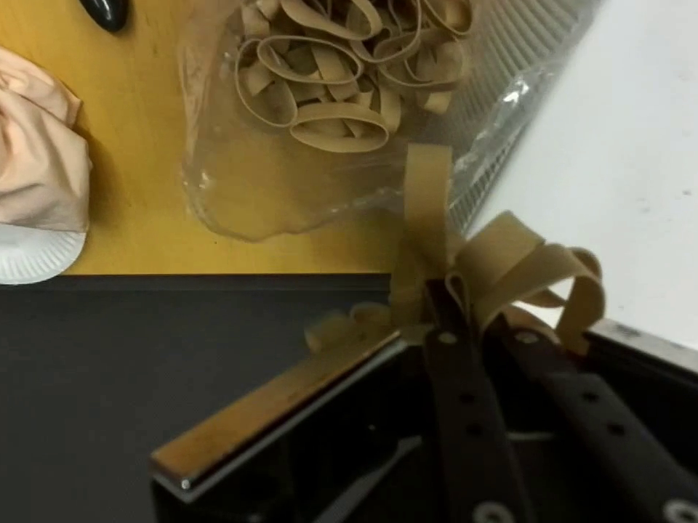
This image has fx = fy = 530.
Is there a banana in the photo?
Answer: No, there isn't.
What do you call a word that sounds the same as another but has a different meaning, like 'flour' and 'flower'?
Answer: A homophone.
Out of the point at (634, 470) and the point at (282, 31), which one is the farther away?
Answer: The point at (282, 31).
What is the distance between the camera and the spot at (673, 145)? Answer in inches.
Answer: 11.1in.
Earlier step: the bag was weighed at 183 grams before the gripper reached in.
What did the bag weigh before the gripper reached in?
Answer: The bag weighed 183 grams.
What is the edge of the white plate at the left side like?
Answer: It has a ridged, fluted rim.
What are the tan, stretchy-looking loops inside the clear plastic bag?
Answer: They look like wide rubber bands.
